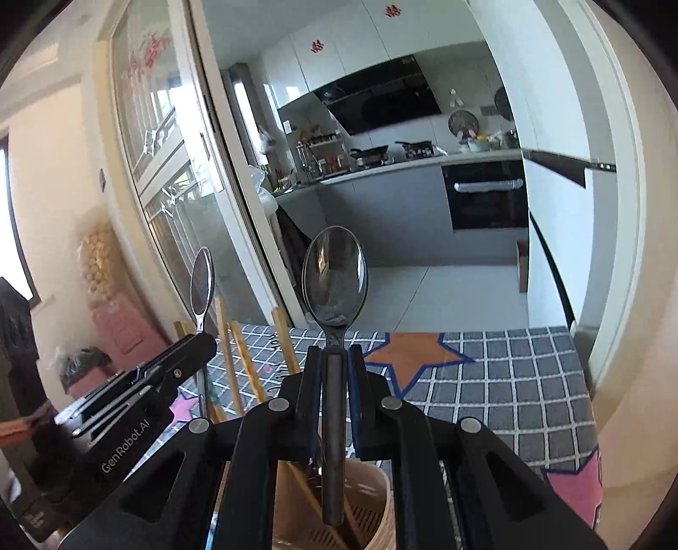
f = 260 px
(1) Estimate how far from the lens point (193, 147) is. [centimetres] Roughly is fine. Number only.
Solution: 47
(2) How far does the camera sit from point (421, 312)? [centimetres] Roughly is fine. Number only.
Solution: 143
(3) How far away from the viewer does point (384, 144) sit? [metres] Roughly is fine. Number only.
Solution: 1.99
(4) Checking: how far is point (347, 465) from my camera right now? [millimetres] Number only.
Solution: 144
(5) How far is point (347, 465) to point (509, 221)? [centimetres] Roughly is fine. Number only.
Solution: 177
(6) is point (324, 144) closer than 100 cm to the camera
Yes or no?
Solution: no
